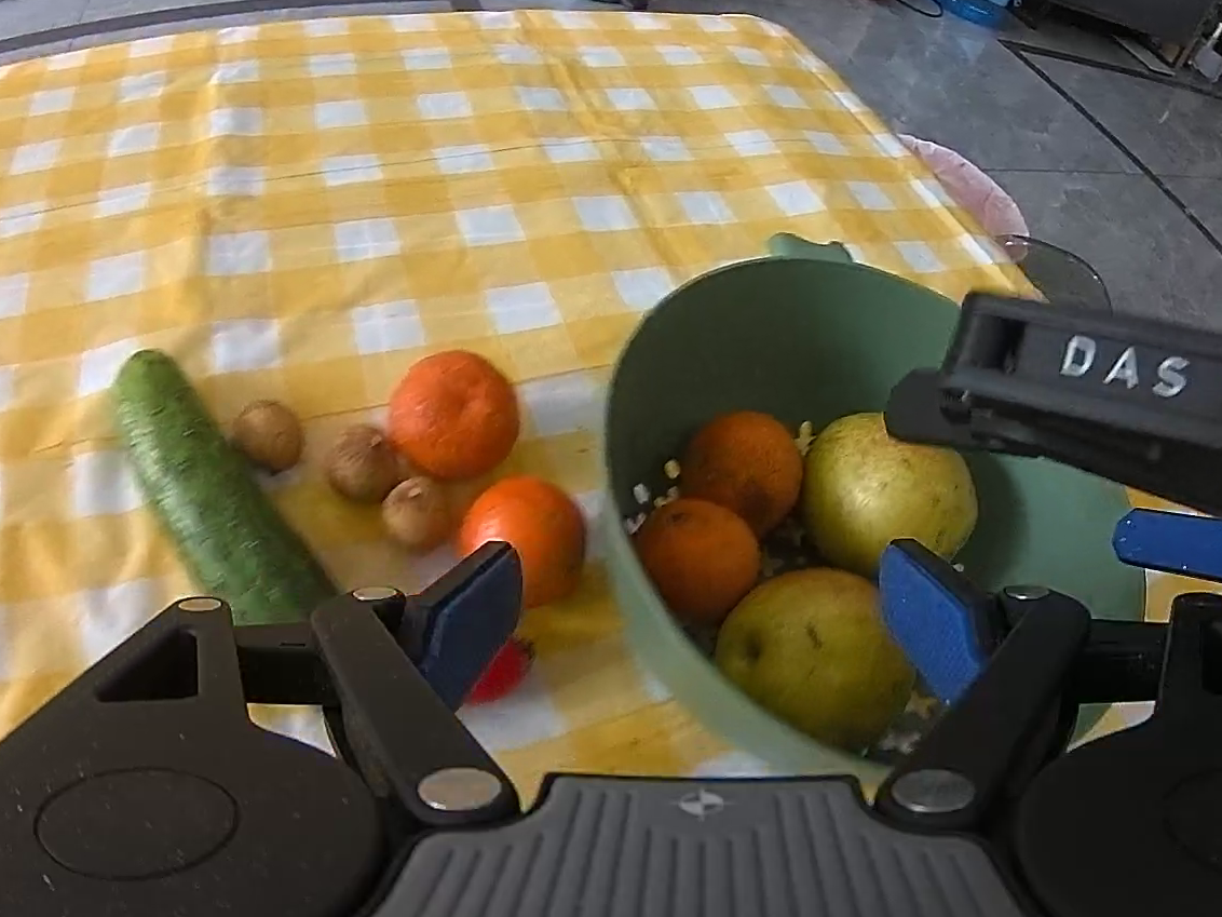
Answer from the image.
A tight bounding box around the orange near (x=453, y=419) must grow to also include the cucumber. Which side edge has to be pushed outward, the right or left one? Left.
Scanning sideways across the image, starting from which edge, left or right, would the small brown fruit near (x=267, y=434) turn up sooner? Left.
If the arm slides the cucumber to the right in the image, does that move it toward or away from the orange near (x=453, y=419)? Toward.
